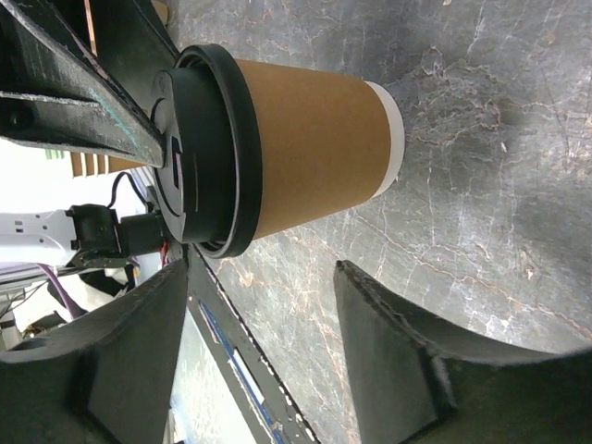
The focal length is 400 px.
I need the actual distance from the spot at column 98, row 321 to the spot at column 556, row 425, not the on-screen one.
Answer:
Approx. 8.2 centimetres
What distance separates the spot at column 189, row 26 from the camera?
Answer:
Approx. 40.4 centimetres
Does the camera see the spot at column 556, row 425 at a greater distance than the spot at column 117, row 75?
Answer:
No
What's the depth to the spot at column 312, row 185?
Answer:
Approx. 15.9 centimetres
